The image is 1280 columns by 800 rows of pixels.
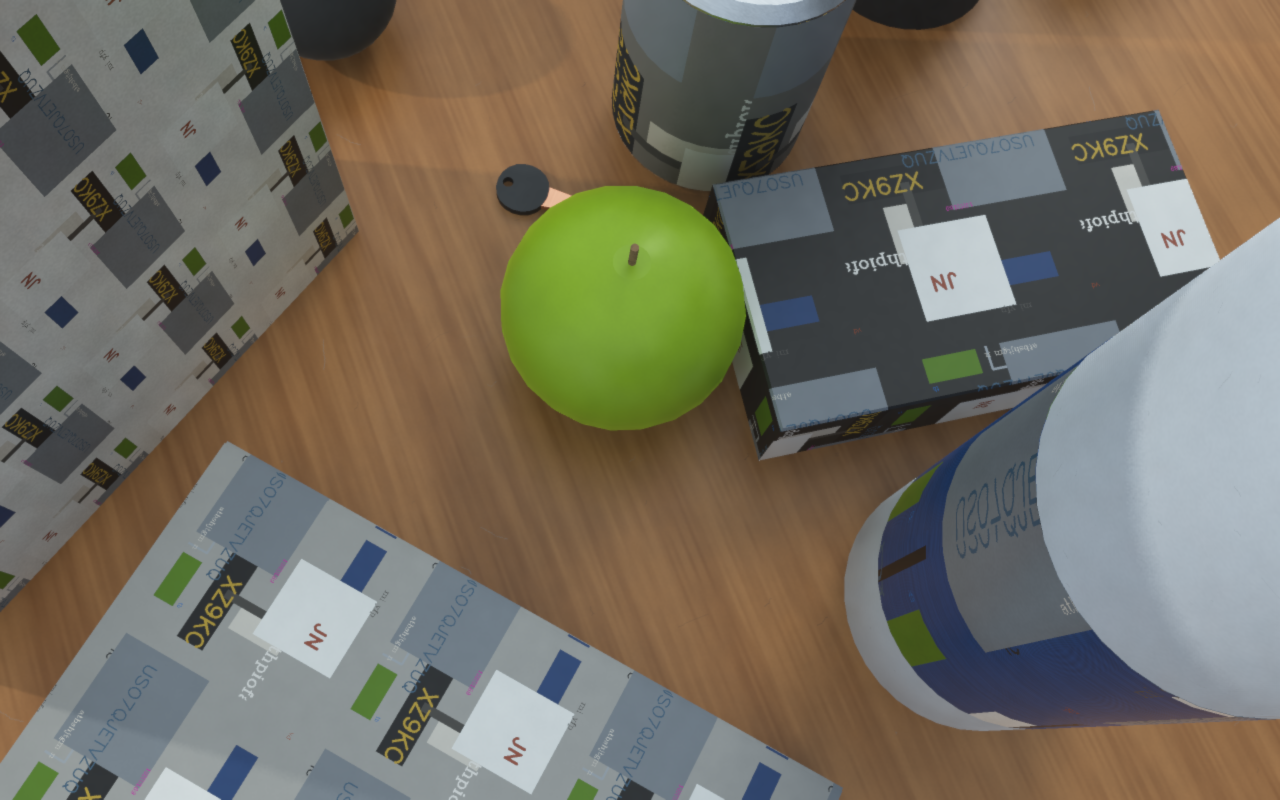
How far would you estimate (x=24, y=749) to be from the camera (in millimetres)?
320

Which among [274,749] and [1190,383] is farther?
[274,749]

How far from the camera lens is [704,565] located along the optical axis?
38.2 centimetres

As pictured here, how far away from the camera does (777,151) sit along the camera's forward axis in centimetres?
40.6

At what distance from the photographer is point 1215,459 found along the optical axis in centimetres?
17.4

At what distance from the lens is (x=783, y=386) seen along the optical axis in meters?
0.36

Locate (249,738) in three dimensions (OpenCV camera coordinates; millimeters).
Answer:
(-115, 99, 326)

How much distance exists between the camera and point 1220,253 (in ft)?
1.43

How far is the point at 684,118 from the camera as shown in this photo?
1.236 feet

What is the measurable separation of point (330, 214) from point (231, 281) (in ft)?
0.15

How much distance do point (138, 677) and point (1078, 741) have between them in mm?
301

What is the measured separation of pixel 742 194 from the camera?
382 mm

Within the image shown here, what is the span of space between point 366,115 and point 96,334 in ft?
0.51

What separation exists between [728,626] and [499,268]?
0.500 ft

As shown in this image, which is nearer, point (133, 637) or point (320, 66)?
point (133, 637)

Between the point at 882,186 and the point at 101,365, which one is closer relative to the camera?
the point at 101,365

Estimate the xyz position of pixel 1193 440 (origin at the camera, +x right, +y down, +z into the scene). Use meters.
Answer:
(0.089, 0.007, 0.179)
